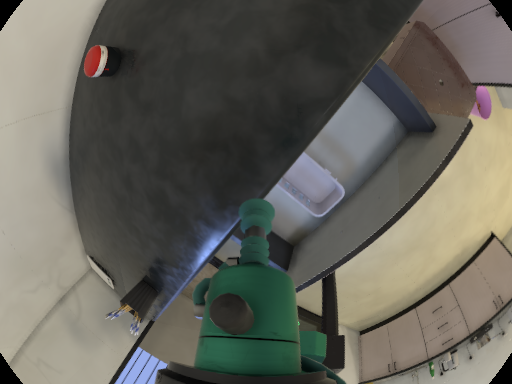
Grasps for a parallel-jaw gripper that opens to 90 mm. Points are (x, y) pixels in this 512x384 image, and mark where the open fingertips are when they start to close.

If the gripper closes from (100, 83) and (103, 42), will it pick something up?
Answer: Yes

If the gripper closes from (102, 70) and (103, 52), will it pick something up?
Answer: No

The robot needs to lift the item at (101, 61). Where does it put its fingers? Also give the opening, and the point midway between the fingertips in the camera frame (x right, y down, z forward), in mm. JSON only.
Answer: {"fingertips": [[98, 82], [108, 40]], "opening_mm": 83, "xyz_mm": [-280, -239, 185]}

